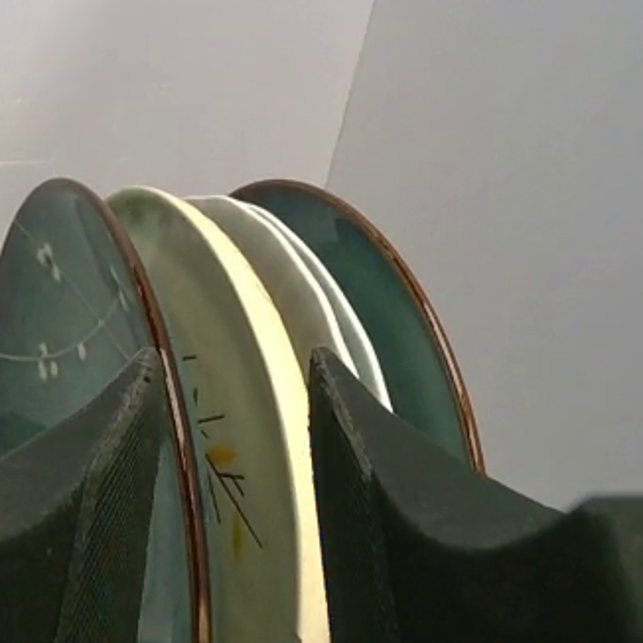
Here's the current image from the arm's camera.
The side of the gripper that the dark blue-grey plate located at column 365, row 265 is on is the right.
The separation between the fingertips and the white plate located at column 225, row 324 measures 0.059 meters.
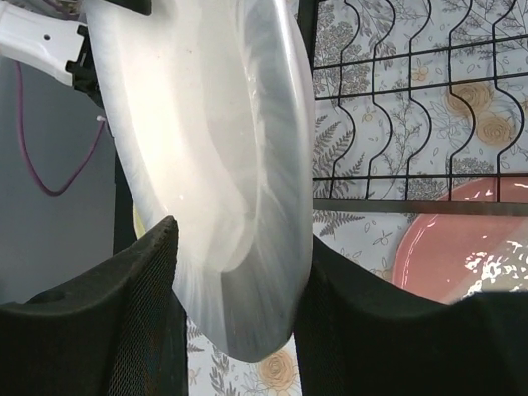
The side of the gripper that the white deep plate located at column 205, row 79 is on is the left.
